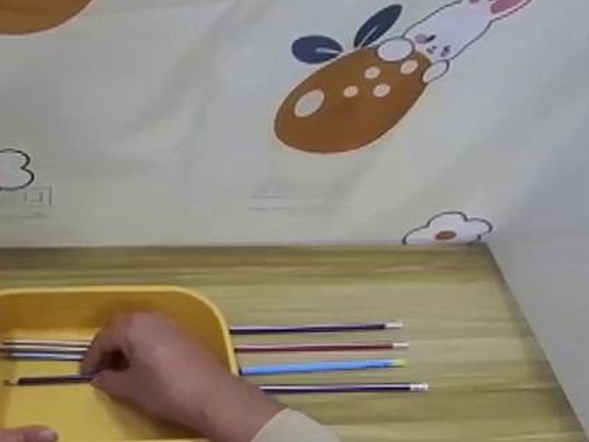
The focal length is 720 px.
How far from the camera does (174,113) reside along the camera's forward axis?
619mm

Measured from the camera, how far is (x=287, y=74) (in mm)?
611

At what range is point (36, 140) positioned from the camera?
0.595 meters

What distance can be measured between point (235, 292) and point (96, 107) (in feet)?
0.920

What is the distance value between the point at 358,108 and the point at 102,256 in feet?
0.984

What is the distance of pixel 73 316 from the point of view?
662 mm

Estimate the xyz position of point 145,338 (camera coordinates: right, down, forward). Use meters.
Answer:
(-0.122, 0.098, 0.595)

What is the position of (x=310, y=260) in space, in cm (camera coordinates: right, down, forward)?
(1.7, 4.5, 85.0)

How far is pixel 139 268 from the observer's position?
0.768 meters

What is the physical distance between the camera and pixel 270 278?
31.96 inches

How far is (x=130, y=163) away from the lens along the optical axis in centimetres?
66.0

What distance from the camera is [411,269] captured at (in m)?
0.883

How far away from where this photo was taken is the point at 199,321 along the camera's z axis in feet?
2.180

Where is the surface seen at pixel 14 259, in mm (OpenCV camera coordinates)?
(-291, 38, 722)
